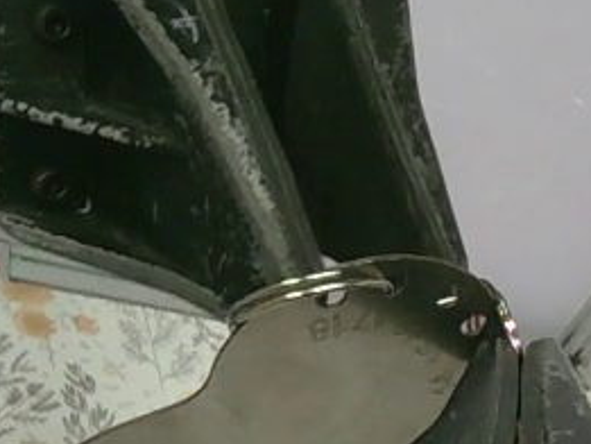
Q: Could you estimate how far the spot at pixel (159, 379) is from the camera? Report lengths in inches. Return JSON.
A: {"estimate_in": 31.0}
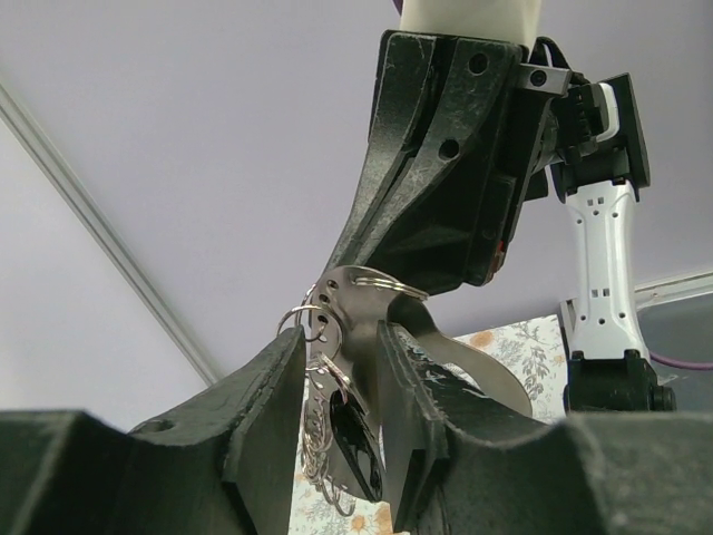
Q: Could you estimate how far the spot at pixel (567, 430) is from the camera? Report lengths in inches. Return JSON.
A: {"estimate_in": 1.3}
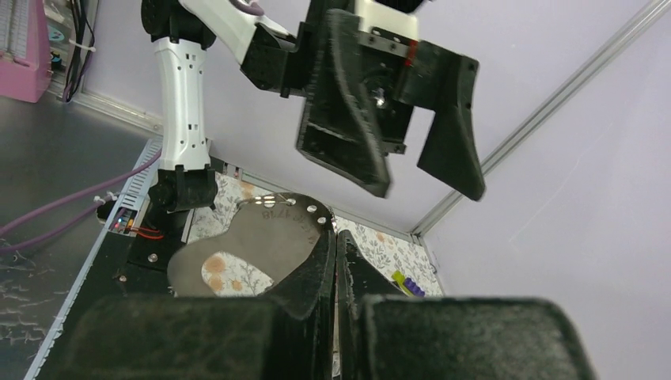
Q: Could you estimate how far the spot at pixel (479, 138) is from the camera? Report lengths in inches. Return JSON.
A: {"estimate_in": 37.7}
